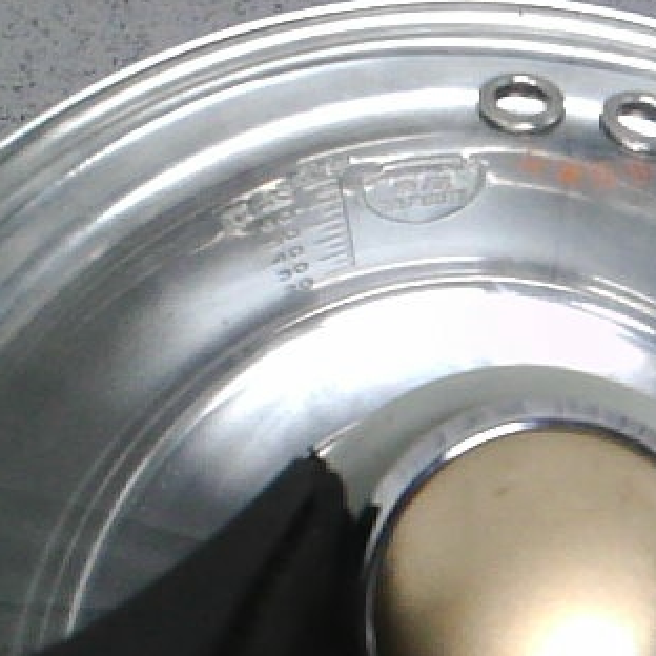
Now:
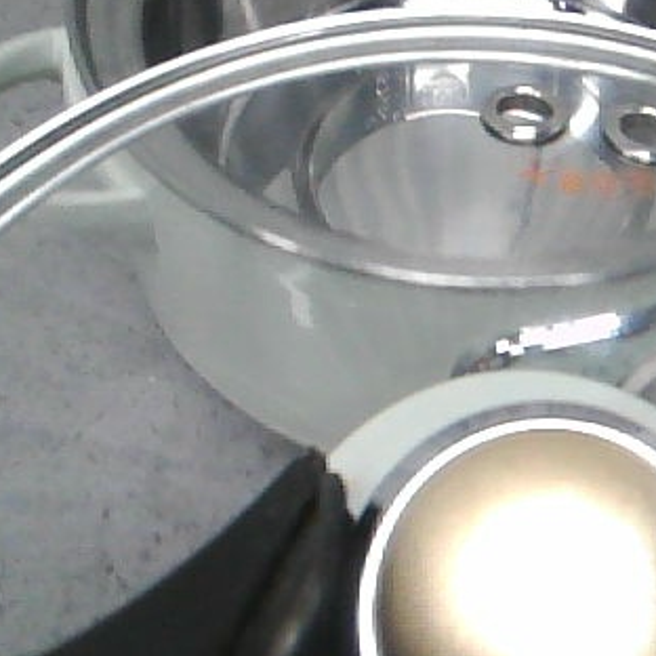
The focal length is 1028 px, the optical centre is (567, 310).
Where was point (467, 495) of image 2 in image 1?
moved
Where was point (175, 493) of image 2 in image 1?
out of view
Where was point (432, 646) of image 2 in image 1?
moved
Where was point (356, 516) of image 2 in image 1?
on the gripper
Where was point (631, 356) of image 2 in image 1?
out of view
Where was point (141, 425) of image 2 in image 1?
out of view
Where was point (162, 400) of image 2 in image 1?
out of view
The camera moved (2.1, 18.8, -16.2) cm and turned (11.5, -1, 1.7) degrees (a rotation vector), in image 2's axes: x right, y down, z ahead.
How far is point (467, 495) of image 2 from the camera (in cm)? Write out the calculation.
Match in image 1: it moved, so can't triangulate
Depth ≈ 10.9 cm
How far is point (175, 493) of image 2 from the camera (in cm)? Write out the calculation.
Match in image 1: out of view, so can't triangulate
Depth ≈ 35.5 cm
